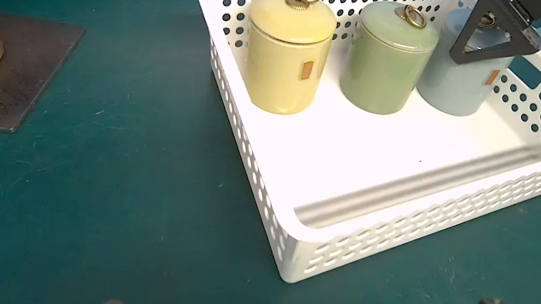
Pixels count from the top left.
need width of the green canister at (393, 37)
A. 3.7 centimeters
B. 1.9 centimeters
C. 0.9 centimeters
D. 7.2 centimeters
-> D. 7.2 centimeters
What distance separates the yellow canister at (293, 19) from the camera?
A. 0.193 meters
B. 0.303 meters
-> B. 0.303 meters
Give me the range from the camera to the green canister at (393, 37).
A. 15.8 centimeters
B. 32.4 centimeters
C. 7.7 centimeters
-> B. 32.4 centimeters
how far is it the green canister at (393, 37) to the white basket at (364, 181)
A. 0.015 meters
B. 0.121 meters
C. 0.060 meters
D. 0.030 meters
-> B. 0.121 meters
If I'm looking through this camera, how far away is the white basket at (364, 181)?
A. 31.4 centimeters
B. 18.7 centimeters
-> A. 31.4 centimeters
